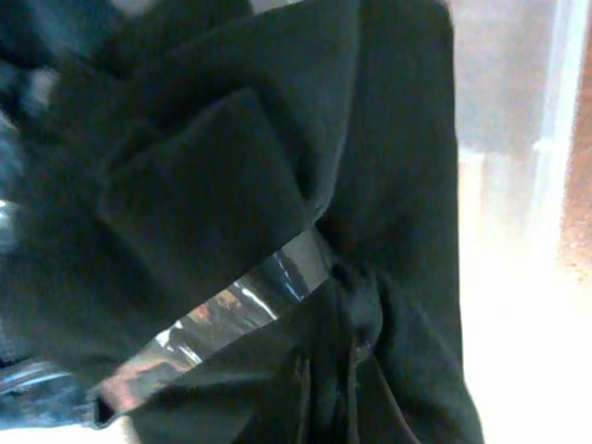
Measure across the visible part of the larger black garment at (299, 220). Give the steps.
Physical span ≈ 18.6 cm
Edges: (18, 222), (456, 220)
Span in the image = √((456 - 18)² + (222 - 220)²) = 438 px
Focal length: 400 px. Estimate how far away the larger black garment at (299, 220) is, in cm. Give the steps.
Distance from the camera = focal length × physical span / span in the image = 400 × 18.6 / 438 = 17.0 cm
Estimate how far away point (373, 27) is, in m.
0.162
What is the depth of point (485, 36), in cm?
21.7
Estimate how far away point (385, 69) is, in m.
0.164
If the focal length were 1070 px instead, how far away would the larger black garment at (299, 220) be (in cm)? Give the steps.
Distance from the camera = focal length × physical span / span in the image = 1070 × 18.6 / 438 = 45.4 cm
